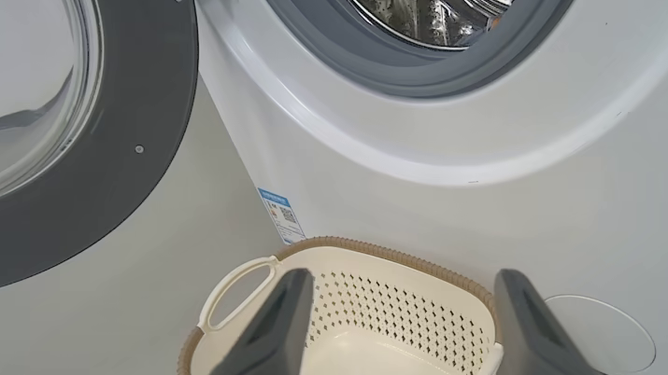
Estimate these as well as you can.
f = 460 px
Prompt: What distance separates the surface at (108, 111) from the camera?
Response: 16.6 inches or so.

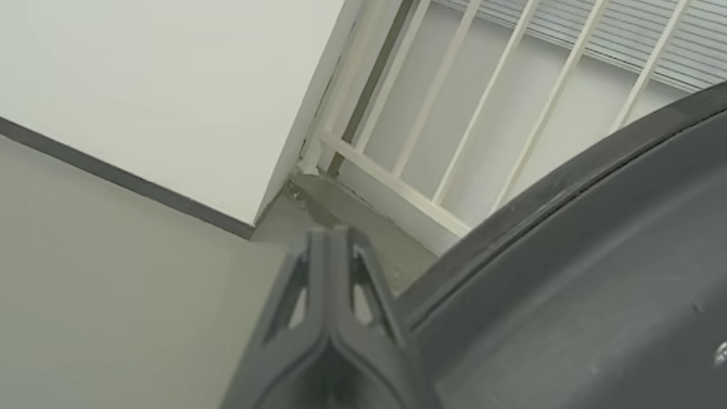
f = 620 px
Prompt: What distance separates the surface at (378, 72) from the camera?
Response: 61.8 inches or so.

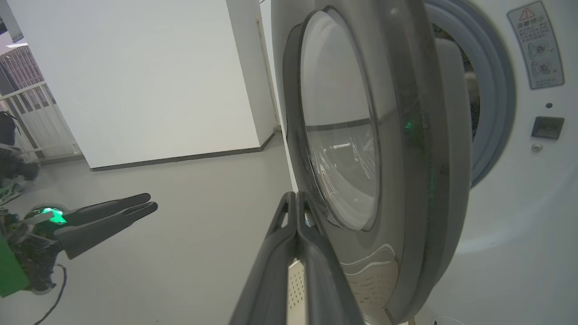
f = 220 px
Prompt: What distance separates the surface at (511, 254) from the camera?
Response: 9.6 inches or so.

